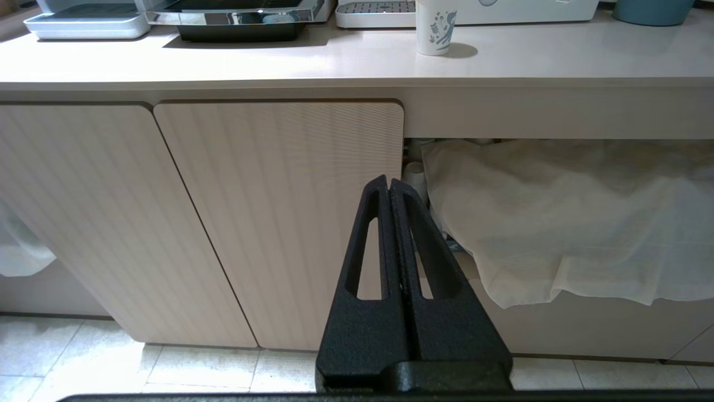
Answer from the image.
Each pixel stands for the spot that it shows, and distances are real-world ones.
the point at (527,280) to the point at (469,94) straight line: 52.2 cm
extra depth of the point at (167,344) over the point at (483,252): 33.6 cm
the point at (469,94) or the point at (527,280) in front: the point at (469,94)
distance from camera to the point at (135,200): 74.0 cm
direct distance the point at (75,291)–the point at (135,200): 71.3 cm
